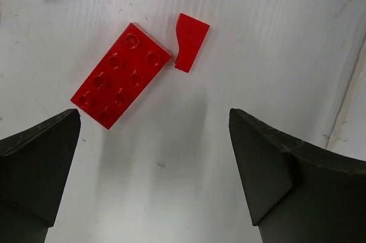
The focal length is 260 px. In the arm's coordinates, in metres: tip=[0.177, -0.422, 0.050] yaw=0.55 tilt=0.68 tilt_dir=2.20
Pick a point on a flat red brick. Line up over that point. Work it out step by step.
Flat red brick: at (122, 74)
Going straight down, the gripper lands at: (157, 98)
Error right in the picture ≈ -0.020 m
Error up in the picture ≈ 0.021 m
Picture right, in the arm's axes = (cos(yaw), sin(yaw)) = (cos(0.55), sin(0.55)) = (0.853, 0.523)
Picture up, in the arm's axes = (-sin(yaw), cos(yaw)) = (-0.523, 0.853)
Move = error right * picture right + error up * picture up = -0.020 * (0.853, 0.523) + 0.021 * (-0.523, 0.853) = (-0.028, 0.007) m
New position = tip + move = (0.177, -0.422) + (-0.028, 0.007) = (0.149, -0.415) m
Distance to move = sqrt((-0.028)^2 + 0.007^2) = 0.029 m
Lined up to begin with (within 0.02 m)? 0.029 >= 0.02, so no
